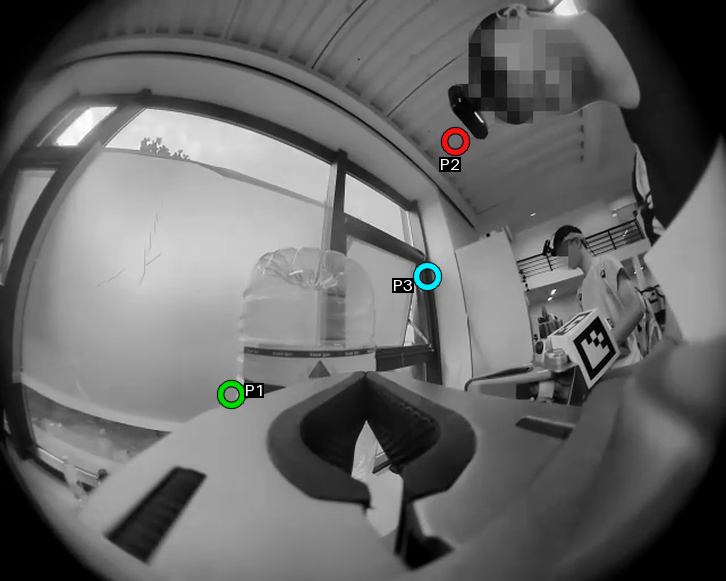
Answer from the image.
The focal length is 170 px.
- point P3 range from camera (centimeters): 141.8
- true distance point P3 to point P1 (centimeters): 148.1
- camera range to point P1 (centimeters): 49.0
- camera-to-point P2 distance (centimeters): 125.4
